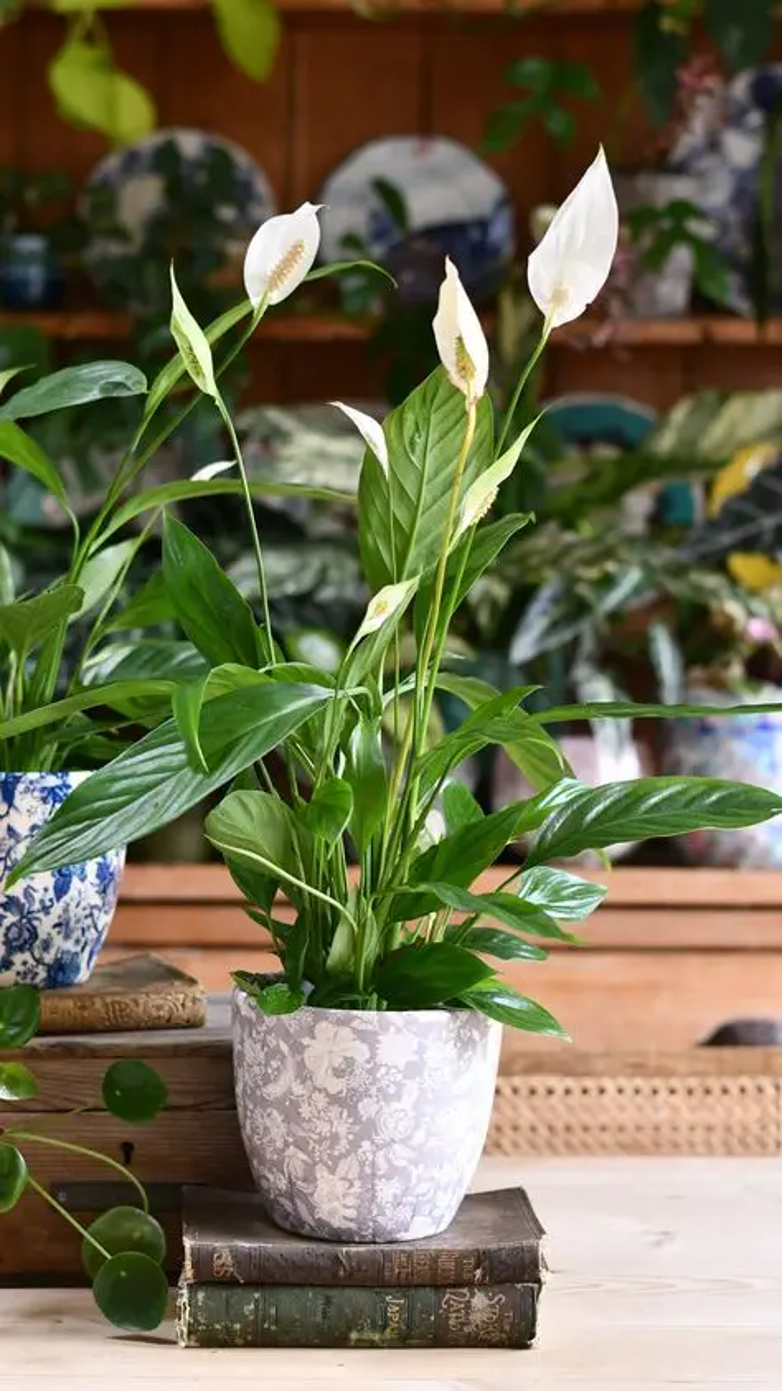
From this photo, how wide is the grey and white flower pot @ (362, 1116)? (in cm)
13 cm
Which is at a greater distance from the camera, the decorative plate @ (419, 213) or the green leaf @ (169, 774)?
the decorative plate
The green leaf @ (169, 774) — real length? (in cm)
18 cm
